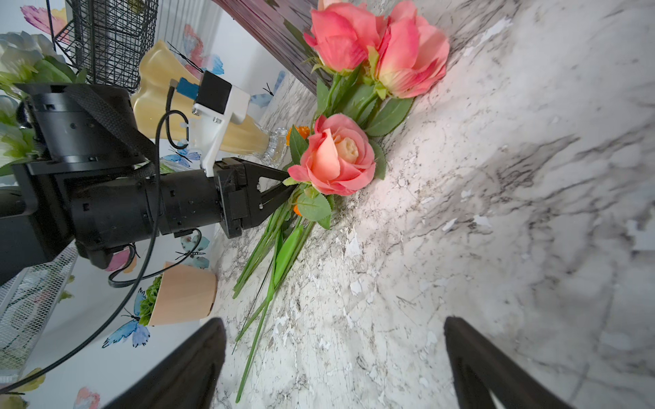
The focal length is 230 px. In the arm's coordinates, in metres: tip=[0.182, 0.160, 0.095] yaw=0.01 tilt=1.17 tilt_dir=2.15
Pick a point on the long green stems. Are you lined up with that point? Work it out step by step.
Long green stems: pixel (260, 250)
Spot straight below the gripper: (445, 327)
Gap right in the picture ≈ -0.292 m
Gap up in the picture ≈ 0.099 m
Picture right, in the arm's axes = (cos(yaw), sin(yaw)) = (cos(0.01), sin(0.01)) = (1.000, 0.010)
Picture up, in the arm's axes = (-sin(yaw), cos(yaw)) = (-0.010, 1.000)
Move = gap right × picture right + gap up × picture up = -0.292 × (1.000, 0.010) + 0.099 × (-0.010, 1.000) = (-0.293, 0.096) m
Goal = tip + move = (0.182, 0.160) + (-0.293, 0.096) = (-0.111, 0.256) m
Length of the move = √((-0.293)² + 0.096²) = 0.308 m
Lined up (within 0.02 m)? 0.308 ≥ 0.02, so no
